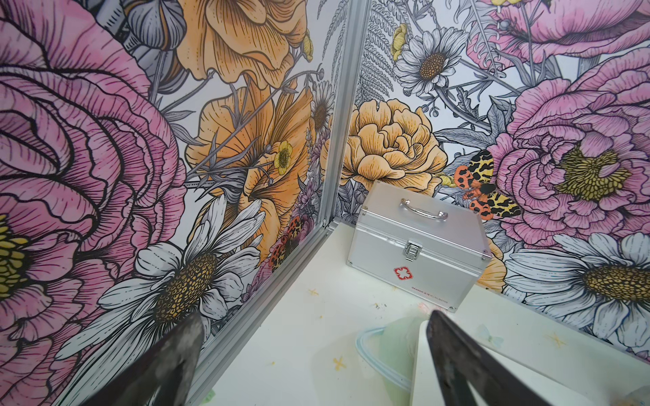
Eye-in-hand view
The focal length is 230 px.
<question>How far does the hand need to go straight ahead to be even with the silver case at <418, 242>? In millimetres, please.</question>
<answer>309 millimetres</answer>
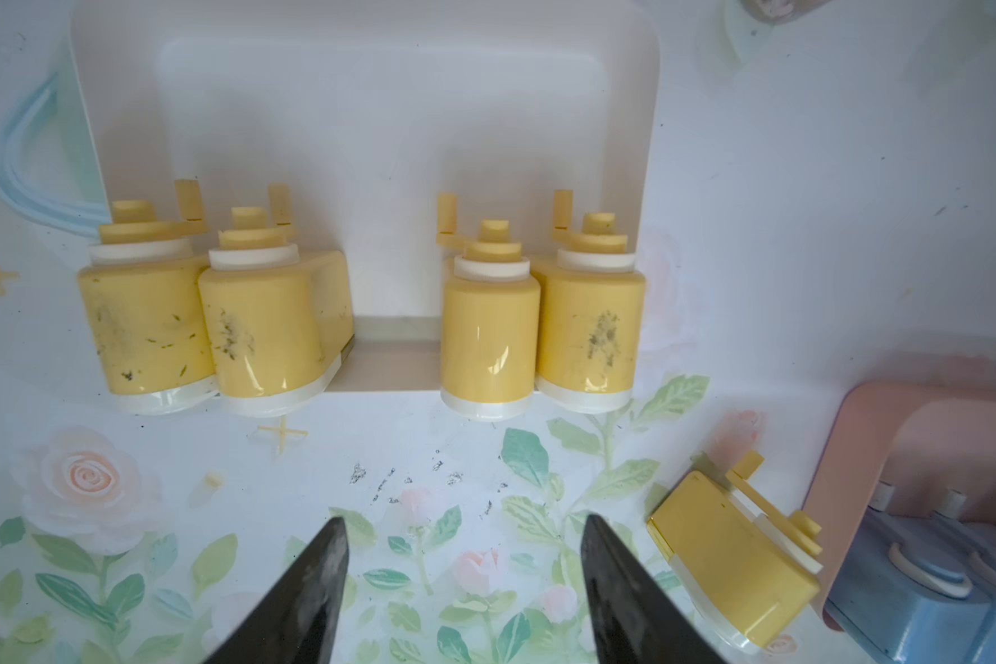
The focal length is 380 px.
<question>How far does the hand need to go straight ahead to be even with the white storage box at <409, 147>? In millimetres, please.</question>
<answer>180 millimetres</answer>
